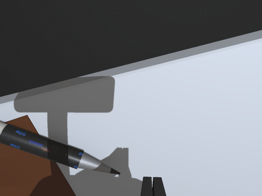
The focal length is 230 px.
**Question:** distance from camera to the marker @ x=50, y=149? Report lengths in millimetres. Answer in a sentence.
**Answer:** The marker @ x=50, y=149 has a depth from the camera of 205 mm.

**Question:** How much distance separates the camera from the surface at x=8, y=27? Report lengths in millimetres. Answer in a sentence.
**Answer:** The surface at x=8, y=27 appears at a camera distance of 773 mm.

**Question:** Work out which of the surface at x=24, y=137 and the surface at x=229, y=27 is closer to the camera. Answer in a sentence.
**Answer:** The nearer to the camera, of the surface at x=24, y=137 and the surface at x=229, y=27, is the surface at x=24, y=137.

